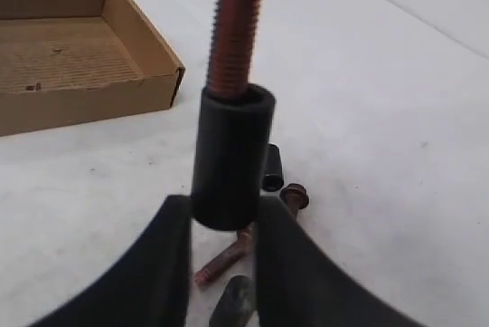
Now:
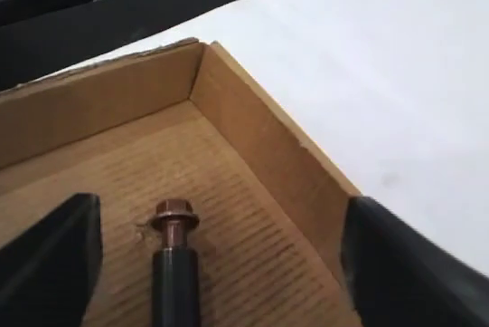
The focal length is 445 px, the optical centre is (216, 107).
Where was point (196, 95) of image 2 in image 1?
[104, 13]
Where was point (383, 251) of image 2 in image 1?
on the gripper
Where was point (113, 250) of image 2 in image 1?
[37, 54]
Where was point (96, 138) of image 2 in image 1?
[43, 19]
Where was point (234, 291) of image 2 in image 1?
[95, 78]
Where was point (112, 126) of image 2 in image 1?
[52, 14]
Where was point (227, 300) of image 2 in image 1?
[90, 79]
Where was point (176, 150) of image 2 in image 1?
[85, 32]
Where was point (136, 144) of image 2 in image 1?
[64, 25]
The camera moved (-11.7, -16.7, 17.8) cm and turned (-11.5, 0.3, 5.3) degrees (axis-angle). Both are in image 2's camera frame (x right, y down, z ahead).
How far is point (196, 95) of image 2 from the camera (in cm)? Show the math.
Same point in image 1: (104, 13)
Lens distortion: small
Corrected for the turn = (104, 13) rotated by (11.5, -0.3, -5.3) degrees = (81, -74)
Disparity in y = -74 - 95 = -169 px
Pixels from centre = -74 - 107 = -181 px
Depth = (focal length * move down - pixels from centre * move ahead) / disparity = (445 * (-16.7) - (-181) * 17.8) / (-169) = (-7431.5 - (-3221.8)) / (-169) = -4209.7 / (-169) = 24.9 cm
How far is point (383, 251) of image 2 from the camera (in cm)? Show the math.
Same point in image 1: it moves with the camera, so can't triangulate
Depth by eye ≈ 9.5 cm
